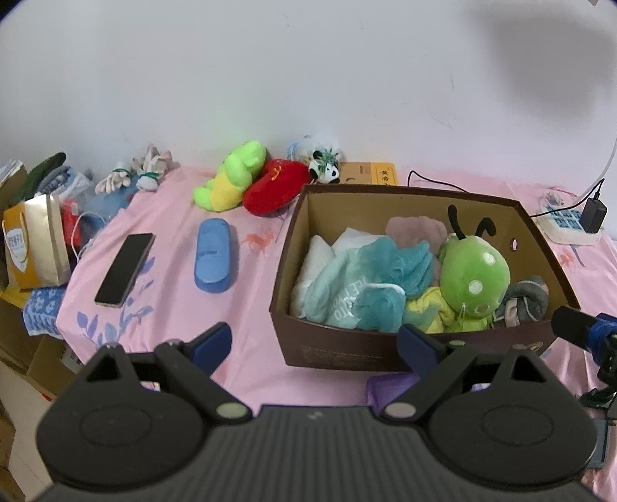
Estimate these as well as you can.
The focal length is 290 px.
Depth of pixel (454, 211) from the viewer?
29.0 cm
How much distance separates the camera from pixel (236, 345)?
34.3 cm
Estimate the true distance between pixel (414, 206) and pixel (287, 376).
27.4 cm
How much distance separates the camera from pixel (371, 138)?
58.6 cm
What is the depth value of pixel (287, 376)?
29.9 cm
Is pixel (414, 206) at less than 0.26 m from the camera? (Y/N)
N
